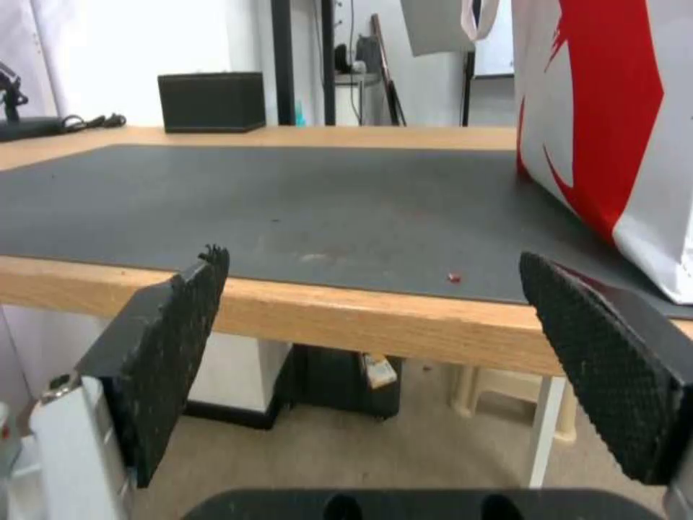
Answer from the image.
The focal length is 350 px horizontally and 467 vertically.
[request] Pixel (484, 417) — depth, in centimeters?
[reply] 120.1 centimeters
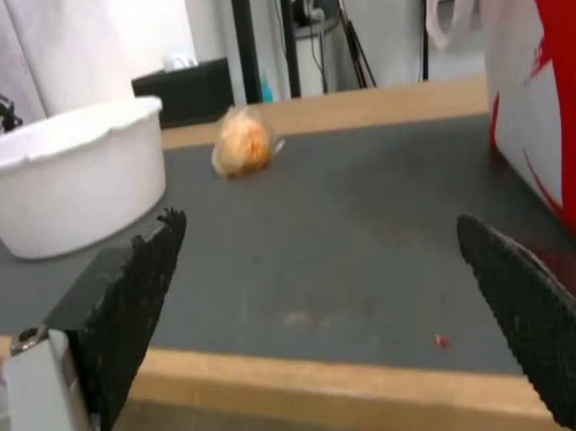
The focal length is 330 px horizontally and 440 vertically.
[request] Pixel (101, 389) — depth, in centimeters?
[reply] 7.5 centimeters
